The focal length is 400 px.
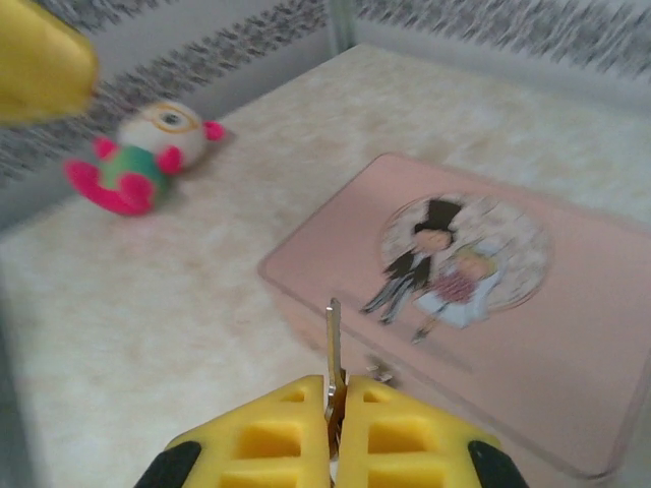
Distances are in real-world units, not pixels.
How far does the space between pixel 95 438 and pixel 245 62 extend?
2.083ft

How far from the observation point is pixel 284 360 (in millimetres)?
345

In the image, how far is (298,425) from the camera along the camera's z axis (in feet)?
0.229

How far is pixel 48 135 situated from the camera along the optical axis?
58.6 cm

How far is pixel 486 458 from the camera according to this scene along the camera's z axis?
5.9 cm

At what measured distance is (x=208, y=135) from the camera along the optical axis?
1.912ft

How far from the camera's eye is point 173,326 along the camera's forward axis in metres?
0.391

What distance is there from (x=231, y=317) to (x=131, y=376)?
0.102 metres

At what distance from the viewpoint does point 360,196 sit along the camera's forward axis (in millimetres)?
340

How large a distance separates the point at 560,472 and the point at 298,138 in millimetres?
503

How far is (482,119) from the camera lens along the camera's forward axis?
535 mm

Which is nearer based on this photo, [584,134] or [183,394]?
[183,394]

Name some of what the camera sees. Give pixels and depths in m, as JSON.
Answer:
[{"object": "key", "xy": [333, 341], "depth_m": 0.084}]

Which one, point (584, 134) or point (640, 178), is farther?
point (584, 134)

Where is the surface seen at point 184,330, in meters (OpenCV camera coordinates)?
(-0.136, 0.080, 0.385)

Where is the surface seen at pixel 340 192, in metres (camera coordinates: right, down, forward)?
(0.013, -0.048, 0.349)

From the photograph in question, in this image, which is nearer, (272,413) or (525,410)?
(272,413)

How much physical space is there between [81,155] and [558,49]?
0.711 meters
